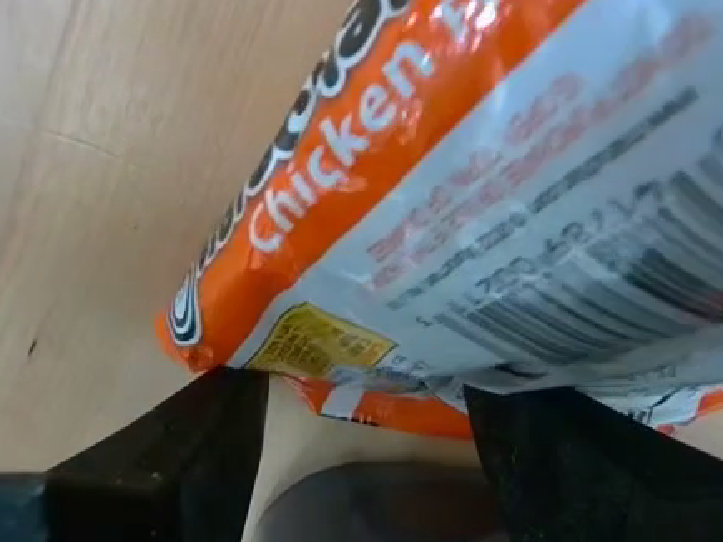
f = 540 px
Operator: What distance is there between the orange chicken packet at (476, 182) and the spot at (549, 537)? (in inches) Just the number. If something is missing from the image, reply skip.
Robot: 2.1
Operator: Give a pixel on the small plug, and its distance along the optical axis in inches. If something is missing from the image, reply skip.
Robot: skip
